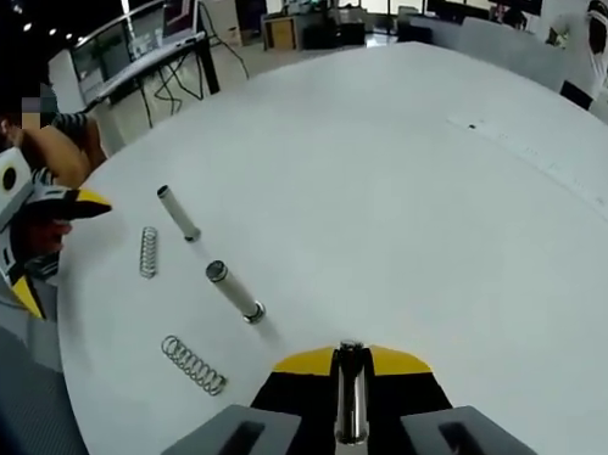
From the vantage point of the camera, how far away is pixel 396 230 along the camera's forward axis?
0.634 ft

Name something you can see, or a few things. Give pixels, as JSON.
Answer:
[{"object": "metal pin", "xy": [351, 402]}]

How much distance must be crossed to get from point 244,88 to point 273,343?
526 millimetres

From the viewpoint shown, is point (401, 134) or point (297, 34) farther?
point (297, 34)

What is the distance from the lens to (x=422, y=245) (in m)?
0.18

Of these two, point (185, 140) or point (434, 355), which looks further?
point (185, 140)

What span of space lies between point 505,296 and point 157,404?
0.859 ft

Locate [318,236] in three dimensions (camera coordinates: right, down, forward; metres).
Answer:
(0.011, 0.007, 0.202)

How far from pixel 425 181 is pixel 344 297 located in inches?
5.54

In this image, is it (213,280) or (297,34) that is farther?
(297,34)

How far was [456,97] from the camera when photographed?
1.177ft

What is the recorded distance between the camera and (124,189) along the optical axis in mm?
322

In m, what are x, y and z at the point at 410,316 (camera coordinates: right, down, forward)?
(0.066, 0.057, 0.147)

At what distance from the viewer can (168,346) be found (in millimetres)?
159

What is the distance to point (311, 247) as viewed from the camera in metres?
0.20

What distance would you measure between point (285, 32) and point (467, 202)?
17.682ft

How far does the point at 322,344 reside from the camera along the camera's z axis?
0.15 metres

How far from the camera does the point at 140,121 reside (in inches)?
83.39
